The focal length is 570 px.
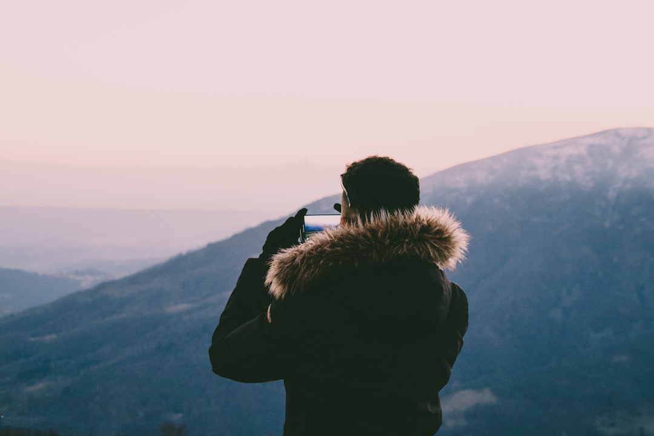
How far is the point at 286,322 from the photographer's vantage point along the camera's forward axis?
249 centimetres

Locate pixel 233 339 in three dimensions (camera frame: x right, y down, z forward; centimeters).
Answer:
(-43, 56, 262)

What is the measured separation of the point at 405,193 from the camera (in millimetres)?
2652

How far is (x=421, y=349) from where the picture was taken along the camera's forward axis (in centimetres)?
261

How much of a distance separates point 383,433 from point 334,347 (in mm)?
467

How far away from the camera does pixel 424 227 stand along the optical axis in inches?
104

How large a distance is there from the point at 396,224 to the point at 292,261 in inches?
20.1

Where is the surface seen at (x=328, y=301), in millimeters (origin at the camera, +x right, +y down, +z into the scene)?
(7, 368, 2480)

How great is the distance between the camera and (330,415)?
8.46ft

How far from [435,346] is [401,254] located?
19.7 inches

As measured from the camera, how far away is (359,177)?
8.59 ft

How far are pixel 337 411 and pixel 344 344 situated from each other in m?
0.33

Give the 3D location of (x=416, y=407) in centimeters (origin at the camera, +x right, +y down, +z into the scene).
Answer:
(42, 88, 262)

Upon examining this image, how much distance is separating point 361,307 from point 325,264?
24 centimetres

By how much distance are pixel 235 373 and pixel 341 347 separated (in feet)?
1.72

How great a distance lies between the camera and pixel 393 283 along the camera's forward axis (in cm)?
249

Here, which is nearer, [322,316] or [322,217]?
[322,316]

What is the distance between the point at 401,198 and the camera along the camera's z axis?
8.70ft

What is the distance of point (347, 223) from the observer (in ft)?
8.94
